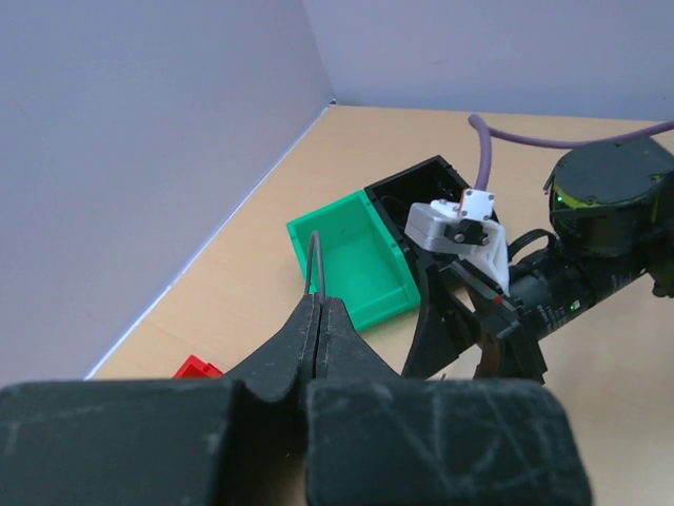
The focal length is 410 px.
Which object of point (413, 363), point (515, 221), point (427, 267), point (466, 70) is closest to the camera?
point (427, 267)

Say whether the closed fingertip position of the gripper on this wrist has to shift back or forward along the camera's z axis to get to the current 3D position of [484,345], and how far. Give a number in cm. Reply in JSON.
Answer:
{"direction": "forward", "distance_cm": 11.8}

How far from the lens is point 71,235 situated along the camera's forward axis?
547 millimetres

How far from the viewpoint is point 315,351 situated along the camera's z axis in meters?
0.09

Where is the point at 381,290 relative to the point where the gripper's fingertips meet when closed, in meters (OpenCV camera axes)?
(0.062, 0.026, 0.408)

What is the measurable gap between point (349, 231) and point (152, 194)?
30.9 centimetres

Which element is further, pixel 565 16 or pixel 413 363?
pixel 565 16

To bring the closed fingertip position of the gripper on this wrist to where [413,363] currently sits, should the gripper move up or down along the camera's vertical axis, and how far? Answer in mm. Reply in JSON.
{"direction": "down", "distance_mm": 75}

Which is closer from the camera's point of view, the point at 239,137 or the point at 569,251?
the point at 569,251

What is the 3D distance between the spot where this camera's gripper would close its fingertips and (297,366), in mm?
67

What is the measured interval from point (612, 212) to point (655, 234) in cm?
5.3

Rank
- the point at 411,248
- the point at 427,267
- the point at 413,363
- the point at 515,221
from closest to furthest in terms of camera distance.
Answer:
the point at 427,267
the point at 413,363
the point at 411,248
the point at 515,221

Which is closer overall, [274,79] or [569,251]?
[569,251]

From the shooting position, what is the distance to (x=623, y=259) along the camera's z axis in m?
0.29

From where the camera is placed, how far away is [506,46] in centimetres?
67.2

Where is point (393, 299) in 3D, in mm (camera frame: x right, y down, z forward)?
(64, 49, 497)

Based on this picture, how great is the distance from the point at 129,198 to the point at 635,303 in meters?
0.67

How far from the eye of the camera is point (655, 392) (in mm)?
390

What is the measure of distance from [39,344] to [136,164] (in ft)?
0.91

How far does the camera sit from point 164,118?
618 mm

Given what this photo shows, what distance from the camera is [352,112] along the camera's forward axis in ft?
2.90

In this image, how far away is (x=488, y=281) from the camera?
28.6cm

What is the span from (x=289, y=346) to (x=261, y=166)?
0.76 meters

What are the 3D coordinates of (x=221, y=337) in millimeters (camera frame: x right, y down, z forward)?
(-169, 113, 588)

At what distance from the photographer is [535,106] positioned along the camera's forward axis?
721mm

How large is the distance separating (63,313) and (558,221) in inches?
24.11

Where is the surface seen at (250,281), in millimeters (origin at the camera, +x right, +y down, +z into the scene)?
(-140, 36, 644)
